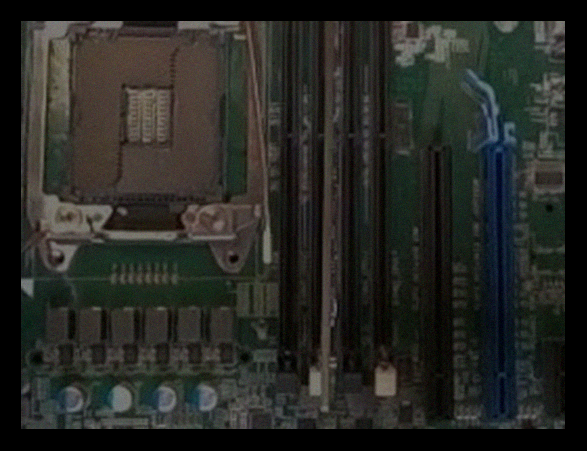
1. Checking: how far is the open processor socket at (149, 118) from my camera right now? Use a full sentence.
In camera coordinates, the open processor socket at (149, 118) has a depth of 281 mm.
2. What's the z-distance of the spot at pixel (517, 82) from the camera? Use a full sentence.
Along the camera's viewing axis, the spot at pixel (517, 82) is 277 mm out.
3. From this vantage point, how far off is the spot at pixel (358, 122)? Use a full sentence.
The picture puts the spot at pixel (358, 122) at a depth of 276 mm.
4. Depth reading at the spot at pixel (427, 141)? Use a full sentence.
The camera is separated from the spot at pixel (427, 141) by 277 mm.
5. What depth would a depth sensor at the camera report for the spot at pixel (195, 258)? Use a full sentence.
The camera sees the spot at pixel (195, 258) at a depth of 277 mm.
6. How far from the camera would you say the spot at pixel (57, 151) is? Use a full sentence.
Judging by eye, the spot at pixel (57, 151) is 282 mm from the camera.
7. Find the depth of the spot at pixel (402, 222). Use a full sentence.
Measured from the camera, the spot at pixel (402, 222) is 274 mm away.
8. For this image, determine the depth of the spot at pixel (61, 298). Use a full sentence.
Along the camera's viewing axis, the spot at pixel (61, 298) is 279 mm out.
